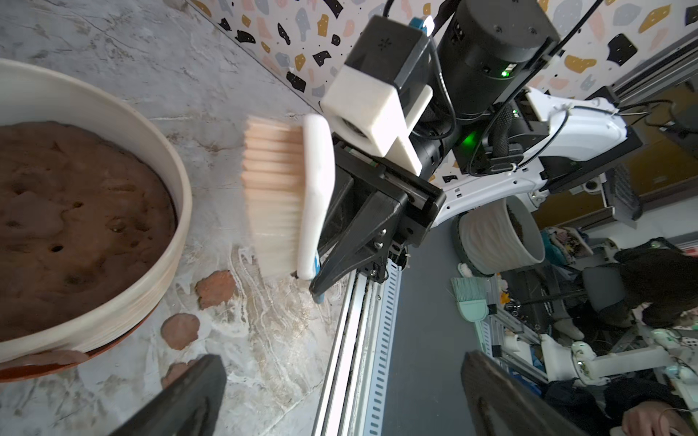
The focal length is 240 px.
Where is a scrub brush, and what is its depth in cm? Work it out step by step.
Position in the image: (277, 223)
Opposite edges: (245, 196), (331, 196)
Apparent span = 331 - 245 = 86 px
True span ≈ 2.9 cm
Depth = focal length · true span / apparent span = 240 · 2.9 / 86 = 8.1 cm
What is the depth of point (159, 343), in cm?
29.9
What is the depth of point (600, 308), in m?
1.663
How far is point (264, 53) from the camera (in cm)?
63.5
